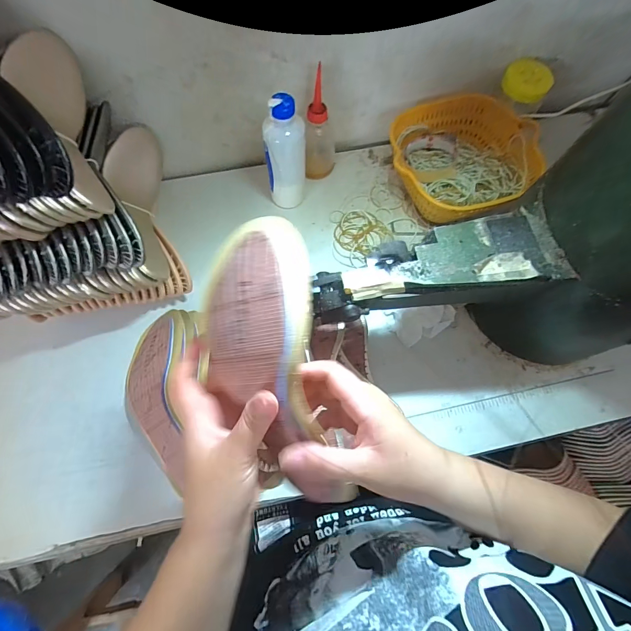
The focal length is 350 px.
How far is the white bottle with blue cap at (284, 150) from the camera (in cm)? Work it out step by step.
Edges: (282, 92), (286, 209)
Physical size ≈ 16.9 cm
Size in the image = √((286 − 282)² + (209 − 92)²) = 117 px
Depth = focal length × physical size ÷ size in the image = 350 × 16.9 ÷ 117 = 50.6 cm
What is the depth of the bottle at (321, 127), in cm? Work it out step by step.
Edges: (319, 61), (318, 179)
Physical size ≈ 18.2 cm
Size in the image = √((319 − 318)² + (179 − 61)²) = 118 px
Depth = focal length × physical size ÷ size in the image = 350 × 18.2 ÷ 118 = 54.0 cm
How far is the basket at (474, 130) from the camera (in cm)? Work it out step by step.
Edges: (392, 159), (545, 159)
Physical size ≈ 24.2 cm
Size in the image = 545 − 392 = 153 px
Depth = focal length × physical size ÷ size in the image = 350 × 24.2 ÷ 153 = 55.4 cm
